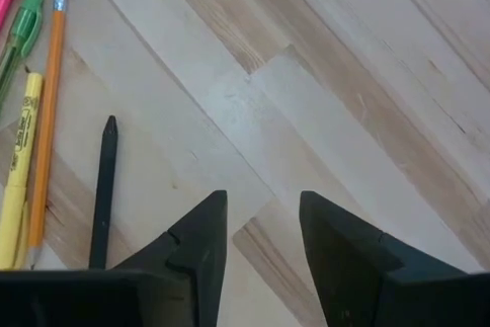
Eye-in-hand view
**Question:** If the photo is trimmed a little at a time from the top, which of the black pencil at (109, 134) or the yellow highlighter at (8, 257) gets cut off first?
**Answer:** the black pencil

**Question:** For the yellow highlighter at (8, 257) to have a larger x coordinate than the black pencil at (109, 134), which way must the x-axis increase across the image: left or right?
**Answer:** left

**Question:** Would you be wrong to say the yellow highlighter at (8, 257) is in neither the centre nor the left of the picture?
**Answer:** yes

**Question:** Poking the black pencil at (109, 134) so it moves toward the image's vertical centre line: left or right side?
**Answer:** left

